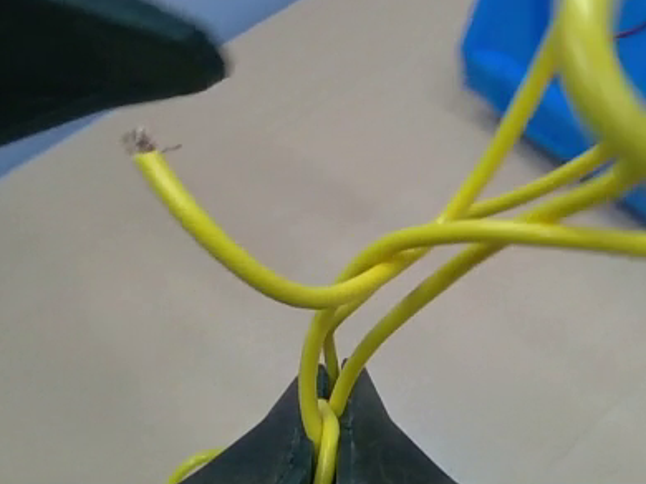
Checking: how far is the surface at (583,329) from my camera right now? 34.9 centimeters, roughly.
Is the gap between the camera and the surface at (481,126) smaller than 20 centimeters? nope
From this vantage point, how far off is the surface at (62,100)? It's 13.5 centimeters away.
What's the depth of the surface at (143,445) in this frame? Roughly 36.9 centimeters from the viewpoint.
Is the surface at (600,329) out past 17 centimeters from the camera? yep
